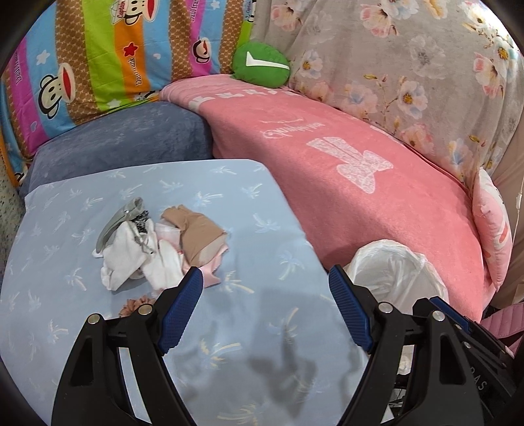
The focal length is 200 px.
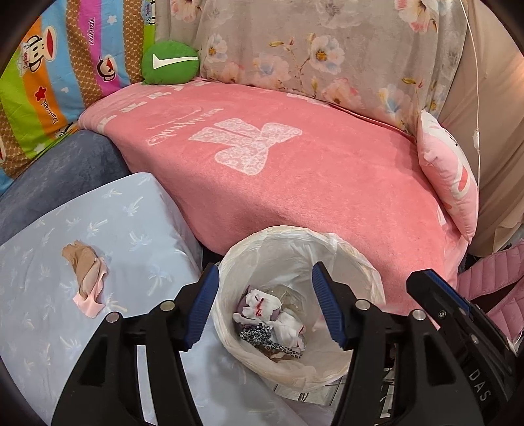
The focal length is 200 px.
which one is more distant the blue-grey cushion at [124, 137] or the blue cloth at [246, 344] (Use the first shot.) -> The blue-grey cushion
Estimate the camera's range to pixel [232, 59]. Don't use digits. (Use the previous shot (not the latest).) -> Ninety-two centimetres
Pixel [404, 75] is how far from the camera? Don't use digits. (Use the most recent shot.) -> Fifty centimetres
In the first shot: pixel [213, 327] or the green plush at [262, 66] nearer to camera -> Pixel [213, 327]
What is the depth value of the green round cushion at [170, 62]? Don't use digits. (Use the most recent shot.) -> Seventy-eight centimetres
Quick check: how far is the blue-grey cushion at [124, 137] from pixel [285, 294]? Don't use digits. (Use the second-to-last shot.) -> Sixty-four centimetres
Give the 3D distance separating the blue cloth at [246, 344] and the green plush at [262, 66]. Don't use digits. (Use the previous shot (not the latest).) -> One hundred twenty-three centimetres
